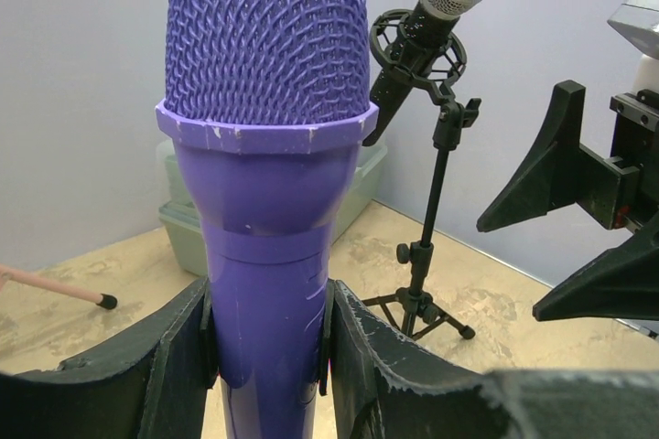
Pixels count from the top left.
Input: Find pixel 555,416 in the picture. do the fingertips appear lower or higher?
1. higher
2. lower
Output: 1
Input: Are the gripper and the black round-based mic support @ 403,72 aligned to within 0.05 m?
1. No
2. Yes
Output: 1
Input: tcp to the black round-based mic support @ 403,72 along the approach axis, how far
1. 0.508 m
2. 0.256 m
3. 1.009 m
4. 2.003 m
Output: 2
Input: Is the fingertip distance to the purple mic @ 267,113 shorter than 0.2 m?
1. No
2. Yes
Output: 2
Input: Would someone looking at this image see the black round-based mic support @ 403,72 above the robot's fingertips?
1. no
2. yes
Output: 2
